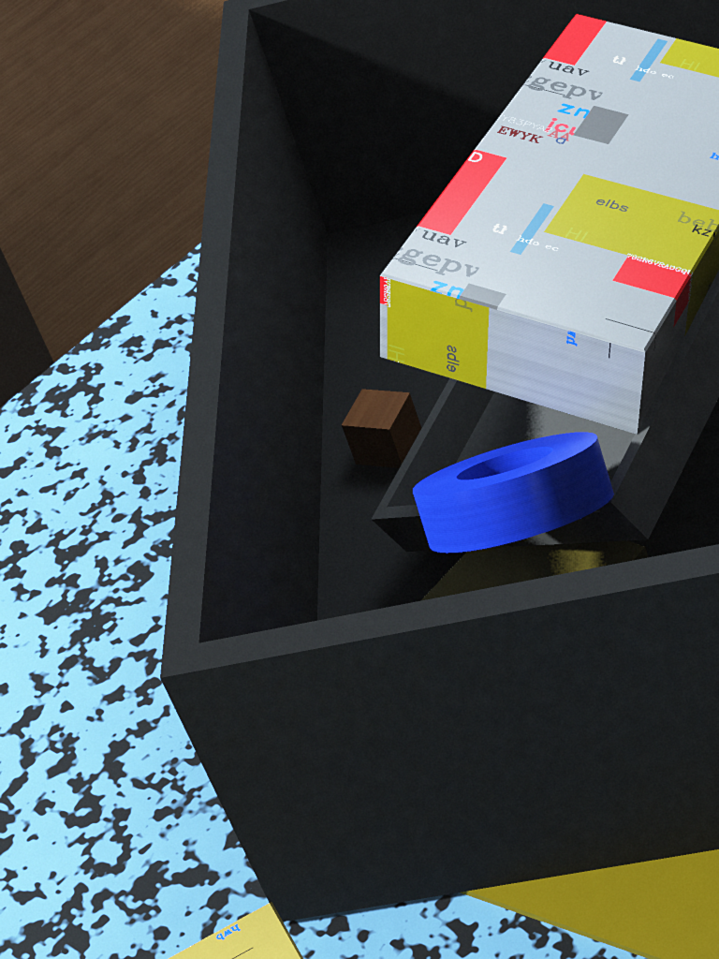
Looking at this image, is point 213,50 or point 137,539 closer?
point 137,539

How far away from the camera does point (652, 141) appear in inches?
32.22

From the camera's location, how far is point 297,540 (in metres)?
0.848

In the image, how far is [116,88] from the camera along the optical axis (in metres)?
2.719

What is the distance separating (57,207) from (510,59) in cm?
164.9

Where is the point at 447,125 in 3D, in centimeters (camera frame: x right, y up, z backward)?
(3.7, 15.0, -99.3)

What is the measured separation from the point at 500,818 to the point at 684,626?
9.8 centimetres

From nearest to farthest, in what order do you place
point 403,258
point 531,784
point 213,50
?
point 531,784, point 403,258, point 213,50

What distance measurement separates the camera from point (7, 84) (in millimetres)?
2796

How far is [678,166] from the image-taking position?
808 millimetres

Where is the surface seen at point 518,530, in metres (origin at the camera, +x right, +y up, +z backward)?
(0.049, -0.016, -0.718)

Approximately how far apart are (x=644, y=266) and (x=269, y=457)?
15.3 centimetres

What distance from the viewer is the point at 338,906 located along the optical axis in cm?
75.5

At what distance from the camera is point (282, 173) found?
95.6cm

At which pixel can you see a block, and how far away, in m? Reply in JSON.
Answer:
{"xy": [381, 428], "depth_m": 0.891}

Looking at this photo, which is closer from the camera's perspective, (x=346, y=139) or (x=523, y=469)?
(x=523, y=469)

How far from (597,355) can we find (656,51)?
167 millimetres

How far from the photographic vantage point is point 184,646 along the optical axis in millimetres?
691
